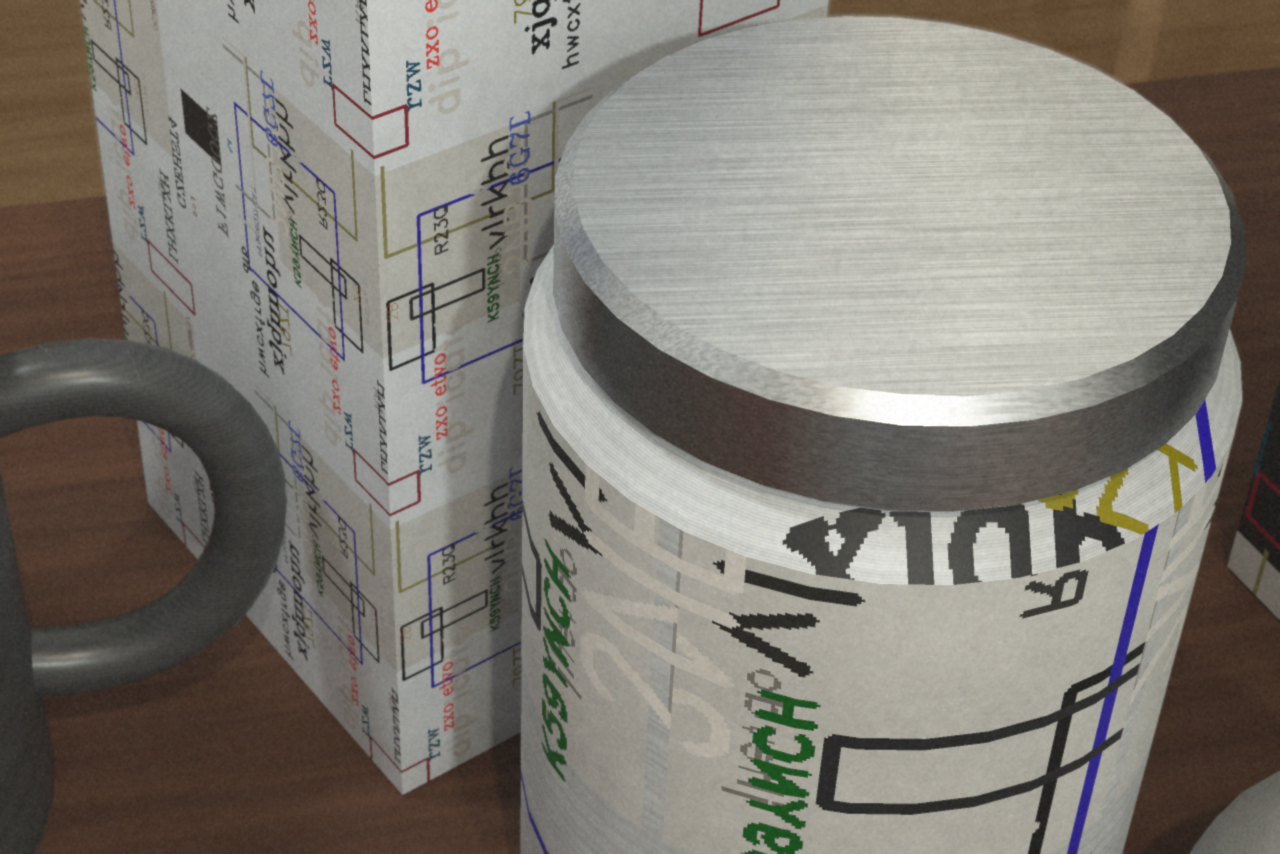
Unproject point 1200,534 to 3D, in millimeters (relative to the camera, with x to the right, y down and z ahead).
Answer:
(61, 12, 254)

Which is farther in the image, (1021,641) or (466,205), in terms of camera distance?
(466,205)

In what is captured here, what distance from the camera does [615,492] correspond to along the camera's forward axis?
241mm

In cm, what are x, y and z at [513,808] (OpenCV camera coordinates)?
(-1.8, 5.5, 33.9)

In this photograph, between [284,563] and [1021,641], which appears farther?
[284,563]

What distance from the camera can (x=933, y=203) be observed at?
0.246 metres

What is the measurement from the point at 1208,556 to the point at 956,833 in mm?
141

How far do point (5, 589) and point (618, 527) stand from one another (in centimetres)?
10.2

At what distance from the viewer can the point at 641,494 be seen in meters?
0.239

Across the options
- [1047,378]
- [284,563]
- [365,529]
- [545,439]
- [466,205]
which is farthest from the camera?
[284,563]

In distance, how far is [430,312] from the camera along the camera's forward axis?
28.6cm

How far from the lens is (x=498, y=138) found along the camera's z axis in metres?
0.277

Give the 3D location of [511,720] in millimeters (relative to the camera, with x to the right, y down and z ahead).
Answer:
(-19, 43, 345)

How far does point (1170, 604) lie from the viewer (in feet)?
0.836

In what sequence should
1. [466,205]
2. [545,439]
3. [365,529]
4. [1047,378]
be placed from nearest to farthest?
1. [1047,378]
2. [545,439]
3. [466,205]
4. [365,529]

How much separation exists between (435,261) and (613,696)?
5.9 cm

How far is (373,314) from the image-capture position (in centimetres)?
28.3

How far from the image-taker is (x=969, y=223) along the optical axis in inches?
9.59

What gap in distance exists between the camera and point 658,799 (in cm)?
26.4

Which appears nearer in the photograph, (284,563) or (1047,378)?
(1047,378)

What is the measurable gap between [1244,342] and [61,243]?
0.720 ft

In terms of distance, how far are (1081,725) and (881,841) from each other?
2.5 centimetres

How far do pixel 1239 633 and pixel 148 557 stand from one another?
0.174m
